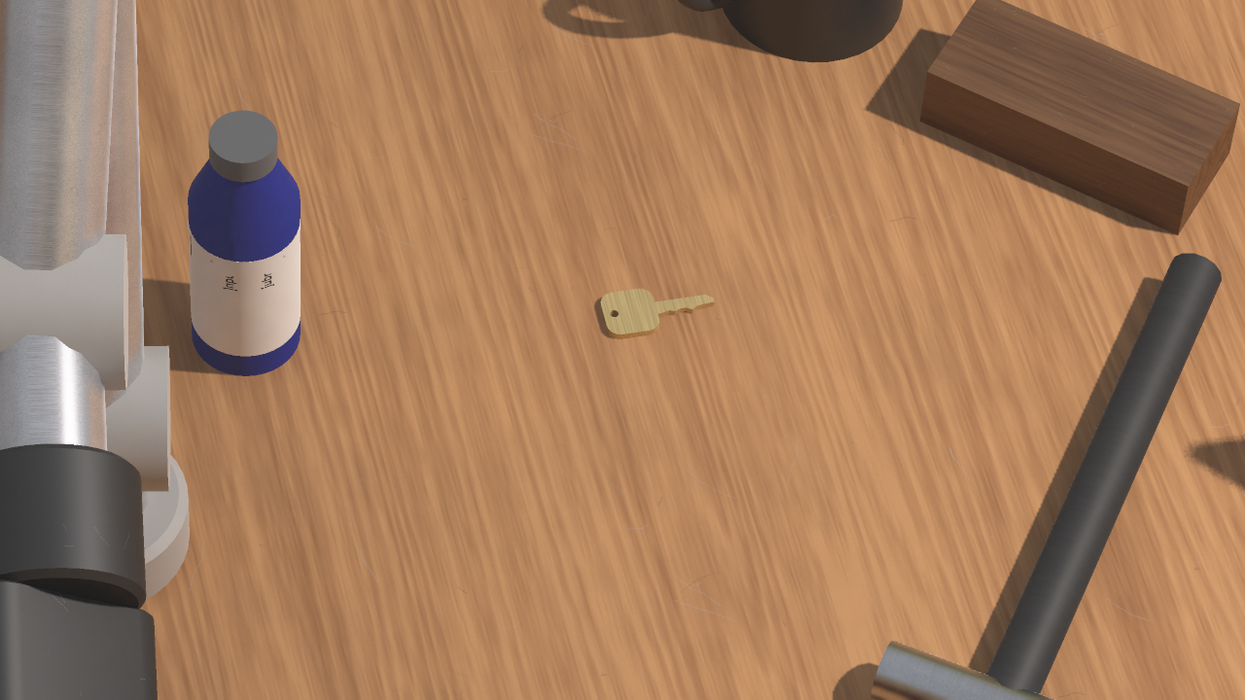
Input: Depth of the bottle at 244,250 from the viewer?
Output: About 2.29 m
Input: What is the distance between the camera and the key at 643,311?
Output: About 2.39 m
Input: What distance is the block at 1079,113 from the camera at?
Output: About 2.43 m
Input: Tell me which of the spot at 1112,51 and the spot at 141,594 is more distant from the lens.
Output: The spot at 1112,51
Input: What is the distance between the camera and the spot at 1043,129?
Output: About 2.43 m
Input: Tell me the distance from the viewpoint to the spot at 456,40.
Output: About 2.49 m
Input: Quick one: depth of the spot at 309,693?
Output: About 2.26 m
